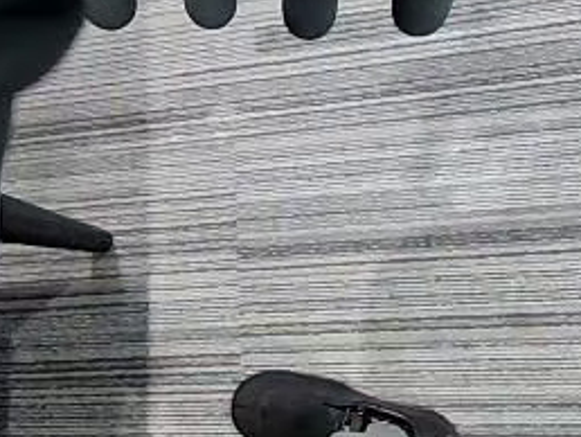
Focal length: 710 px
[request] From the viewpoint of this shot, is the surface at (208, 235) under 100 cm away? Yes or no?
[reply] yes
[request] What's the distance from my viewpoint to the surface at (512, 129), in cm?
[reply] The surface at (512, 129) appears at a camera distance of 59.5 cm.
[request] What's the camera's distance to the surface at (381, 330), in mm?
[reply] The surface at (381, 330) lies at roughly 592 mm from the camera.
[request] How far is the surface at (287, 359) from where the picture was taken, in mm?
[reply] The surface at (287, 359) appears at a camera distance of 607 mm.
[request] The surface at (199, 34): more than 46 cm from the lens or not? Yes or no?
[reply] yes
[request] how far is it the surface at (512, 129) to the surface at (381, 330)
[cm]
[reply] The 3D distance between the surface at (512, 129) and the surface at (381, 330) comes to 19.8 cm.
